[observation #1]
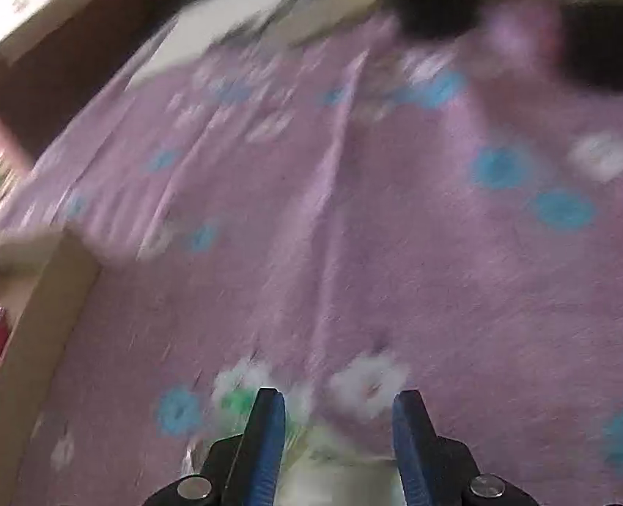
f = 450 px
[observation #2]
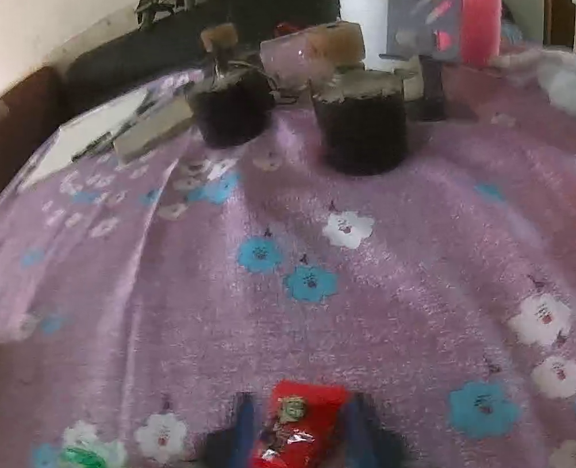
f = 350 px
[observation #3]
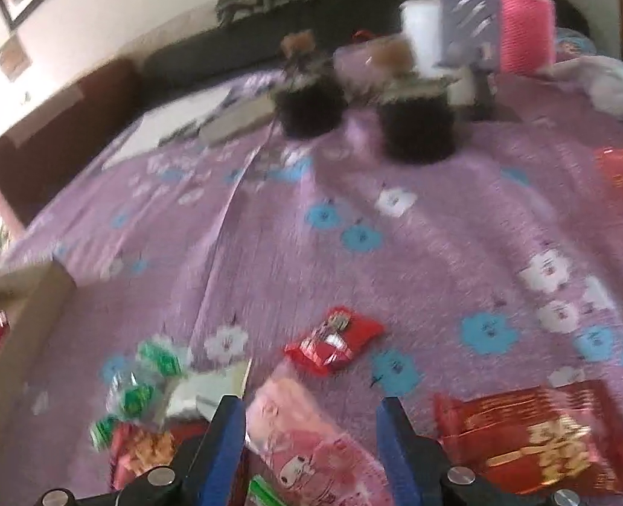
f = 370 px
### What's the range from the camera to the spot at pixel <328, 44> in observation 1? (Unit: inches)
about 12.9 inches

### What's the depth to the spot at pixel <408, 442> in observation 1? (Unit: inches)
about 3.8 inches

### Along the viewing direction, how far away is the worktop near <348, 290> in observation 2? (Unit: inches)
about 6.2 inches

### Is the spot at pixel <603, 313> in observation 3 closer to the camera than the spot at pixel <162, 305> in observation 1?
yes

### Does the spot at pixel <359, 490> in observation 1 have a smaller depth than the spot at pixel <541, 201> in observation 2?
yes

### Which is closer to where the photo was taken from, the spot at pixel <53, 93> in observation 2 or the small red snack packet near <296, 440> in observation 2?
the small red snack packet near <296, 440> in observation 2

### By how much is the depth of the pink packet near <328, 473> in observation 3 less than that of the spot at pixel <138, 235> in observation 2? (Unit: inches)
4.5 inches

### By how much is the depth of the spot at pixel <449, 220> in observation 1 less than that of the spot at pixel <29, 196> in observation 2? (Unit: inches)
8.2 inches

